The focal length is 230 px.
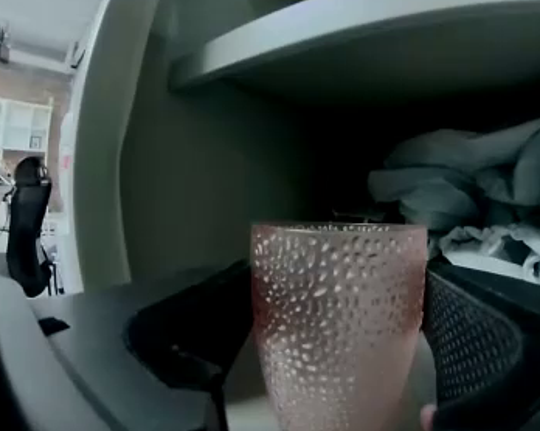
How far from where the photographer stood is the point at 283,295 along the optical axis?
0.286ft

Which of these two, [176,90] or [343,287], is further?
[176,90]

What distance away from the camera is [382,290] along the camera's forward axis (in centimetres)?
7.7

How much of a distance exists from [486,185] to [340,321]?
0.619 feet

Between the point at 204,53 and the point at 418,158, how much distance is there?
0.659ft

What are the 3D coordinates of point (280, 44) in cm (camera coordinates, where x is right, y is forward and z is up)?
(0.1, 8.2, 7.1)

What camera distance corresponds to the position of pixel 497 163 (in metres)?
0.138

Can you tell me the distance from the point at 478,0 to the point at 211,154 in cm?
17.3

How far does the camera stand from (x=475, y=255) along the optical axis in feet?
0.428

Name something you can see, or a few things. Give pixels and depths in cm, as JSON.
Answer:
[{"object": "cup", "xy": [337, 296], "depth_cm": 7.9}]

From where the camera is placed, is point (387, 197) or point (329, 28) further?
point (387, 197)

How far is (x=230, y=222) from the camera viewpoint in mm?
193

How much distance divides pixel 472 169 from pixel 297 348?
0.655ft

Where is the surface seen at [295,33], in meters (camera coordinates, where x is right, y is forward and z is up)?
(0.007, 0.076, 0.072)

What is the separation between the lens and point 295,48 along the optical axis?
81 millimetres

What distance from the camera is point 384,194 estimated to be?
0.219 m

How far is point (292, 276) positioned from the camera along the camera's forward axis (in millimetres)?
83
